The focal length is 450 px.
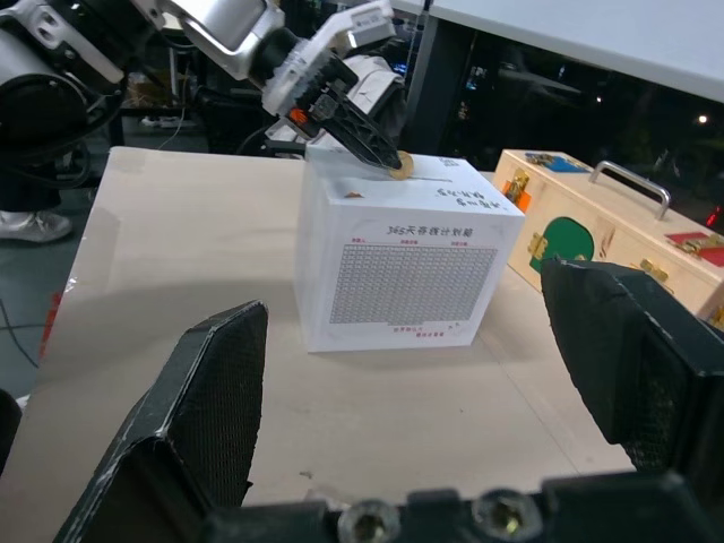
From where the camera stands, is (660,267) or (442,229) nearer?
(442,229)

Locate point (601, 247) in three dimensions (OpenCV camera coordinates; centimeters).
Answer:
(25.7, -2.6, 46.9)

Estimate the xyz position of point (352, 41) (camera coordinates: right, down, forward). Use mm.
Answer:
(-3, -163, 314)

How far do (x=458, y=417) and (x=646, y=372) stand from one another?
1.139 ft

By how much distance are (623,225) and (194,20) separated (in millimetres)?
429

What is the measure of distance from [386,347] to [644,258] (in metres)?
0.270

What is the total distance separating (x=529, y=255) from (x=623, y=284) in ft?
1.658

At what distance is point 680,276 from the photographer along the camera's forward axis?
1.343 ft

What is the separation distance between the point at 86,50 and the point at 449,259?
0.957ft

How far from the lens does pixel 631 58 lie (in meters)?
0.842

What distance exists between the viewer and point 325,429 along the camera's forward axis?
0.343 metres

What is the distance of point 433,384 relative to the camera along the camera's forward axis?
0.415 metres

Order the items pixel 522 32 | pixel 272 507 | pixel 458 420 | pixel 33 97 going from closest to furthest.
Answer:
1. pixel 272 507
2. pixel 33 97
3. pixel 458 420
4. pixel 522 32

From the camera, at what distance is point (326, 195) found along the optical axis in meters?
0.313

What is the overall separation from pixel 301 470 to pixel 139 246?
29.5 cm

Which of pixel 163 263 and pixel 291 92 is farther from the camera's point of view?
pixel 163 263

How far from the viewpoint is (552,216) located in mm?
520

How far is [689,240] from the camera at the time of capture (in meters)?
0.444

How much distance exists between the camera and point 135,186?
554 mm

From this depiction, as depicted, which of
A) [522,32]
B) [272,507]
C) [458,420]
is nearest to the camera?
[272,507]

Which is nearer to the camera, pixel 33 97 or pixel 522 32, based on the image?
pixel 33 97

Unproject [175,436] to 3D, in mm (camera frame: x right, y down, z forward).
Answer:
(-25, 22, 60)

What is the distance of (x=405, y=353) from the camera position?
17.12 inches
